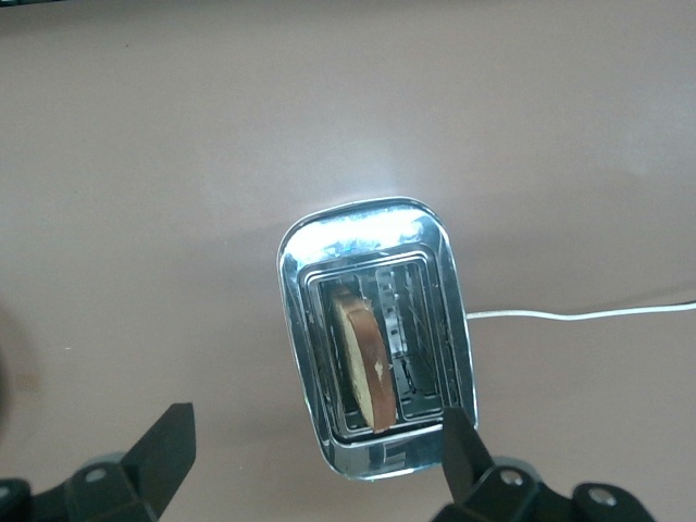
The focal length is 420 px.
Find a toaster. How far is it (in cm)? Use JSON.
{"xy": [446, 315], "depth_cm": 36.7}
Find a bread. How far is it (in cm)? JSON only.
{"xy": [364, 360], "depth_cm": 31.6}
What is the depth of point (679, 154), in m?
0.54
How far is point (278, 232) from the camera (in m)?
0.54
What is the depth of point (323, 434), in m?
0.38
